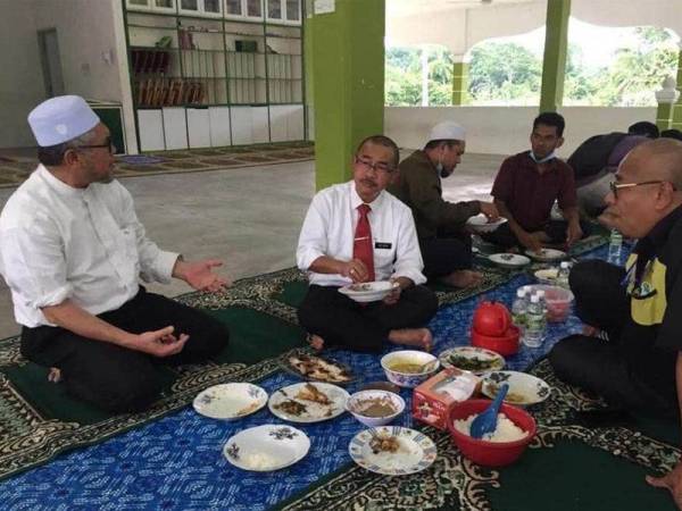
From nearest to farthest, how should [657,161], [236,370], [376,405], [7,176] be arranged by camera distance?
[657,161] < [376,405] < [236,370] < [7,176]

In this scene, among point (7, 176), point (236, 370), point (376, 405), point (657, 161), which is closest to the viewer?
point (657, 161)

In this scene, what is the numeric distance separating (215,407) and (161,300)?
1.94 ft

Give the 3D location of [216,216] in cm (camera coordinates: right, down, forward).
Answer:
(-111, -35, 511)

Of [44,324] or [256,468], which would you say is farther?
[44,324]

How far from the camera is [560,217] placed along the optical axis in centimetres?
416

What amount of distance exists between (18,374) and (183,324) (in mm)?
638

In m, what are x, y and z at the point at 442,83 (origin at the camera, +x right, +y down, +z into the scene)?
(3.07, -5.20, 17.23)

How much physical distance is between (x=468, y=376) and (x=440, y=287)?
1337mm

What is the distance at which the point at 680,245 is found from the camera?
1376 millimetres

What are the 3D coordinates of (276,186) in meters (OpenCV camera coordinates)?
(-0.76, -0.81, 6.71)

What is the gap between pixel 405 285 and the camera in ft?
7.61

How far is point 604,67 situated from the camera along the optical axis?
14484 millimetres

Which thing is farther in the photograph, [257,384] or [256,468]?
[257,384]

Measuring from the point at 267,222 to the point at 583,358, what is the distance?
3399 millimetres

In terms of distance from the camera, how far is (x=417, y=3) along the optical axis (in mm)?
12047

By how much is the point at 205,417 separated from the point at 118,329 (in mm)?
386

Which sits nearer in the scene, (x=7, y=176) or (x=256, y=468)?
(x=256, y=468)

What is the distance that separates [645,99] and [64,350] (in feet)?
47.7

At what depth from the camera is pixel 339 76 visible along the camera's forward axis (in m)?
3.24

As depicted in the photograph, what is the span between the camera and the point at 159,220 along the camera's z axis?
4.90 m

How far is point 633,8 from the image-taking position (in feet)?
31.7

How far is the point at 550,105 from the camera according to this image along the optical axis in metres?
6.86
